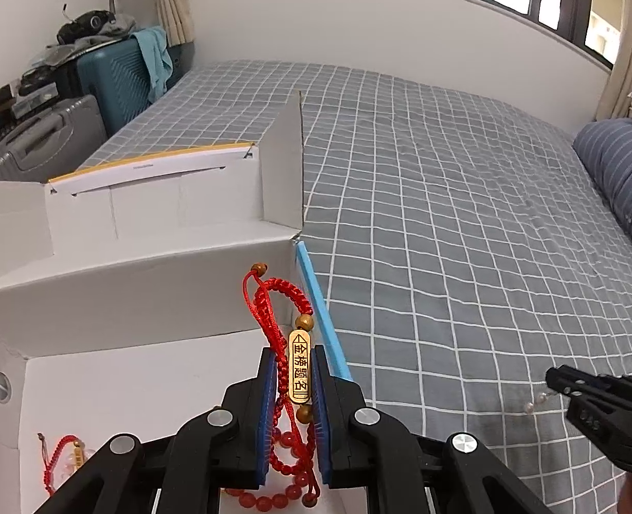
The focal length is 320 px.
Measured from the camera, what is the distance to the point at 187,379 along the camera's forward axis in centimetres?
26.4

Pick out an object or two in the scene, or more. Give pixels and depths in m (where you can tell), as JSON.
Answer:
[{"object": "gold tag", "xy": [300, 368], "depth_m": 0.108}, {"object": "open white box", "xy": [129, 399], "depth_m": 0.240}, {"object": "bed", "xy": [448, 203], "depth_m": 0.538}, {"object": "red braided bracelet", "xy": [278, 337]}]

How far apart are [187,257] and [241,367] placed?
12.4cm

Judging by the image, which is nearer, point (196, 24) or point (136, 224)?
point (136, 224)

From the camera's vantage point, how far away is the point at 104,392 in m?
0.24

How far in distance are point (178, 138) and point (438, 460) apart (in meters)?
0.77

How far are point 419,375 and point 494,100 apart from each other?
1122mm

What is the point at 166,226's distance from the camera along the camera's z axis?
41.3cm

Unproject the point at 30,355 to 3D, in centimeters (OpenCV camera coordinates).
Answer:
(-32.5, 10.5, 23.6)

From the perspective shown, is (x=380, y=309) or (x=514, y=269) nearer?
(x=380, y=309)

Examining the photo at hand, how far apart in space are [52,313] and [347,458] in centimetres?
28.7

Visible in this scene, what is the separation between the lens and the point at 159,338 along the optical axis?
27.9 cm

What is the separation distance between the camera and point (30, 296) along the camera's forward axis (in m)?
0.19

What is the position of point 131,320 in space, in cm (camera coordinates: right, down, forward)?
(-16.8, 5.6, 25.0)

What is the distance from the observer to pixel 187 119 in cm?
73.1

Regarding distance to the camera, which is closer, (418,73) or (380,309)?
(380,309)

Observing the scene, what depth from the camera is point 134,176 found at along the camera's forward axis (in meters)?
0.39

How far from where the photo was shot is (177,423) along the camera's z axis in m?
0.23
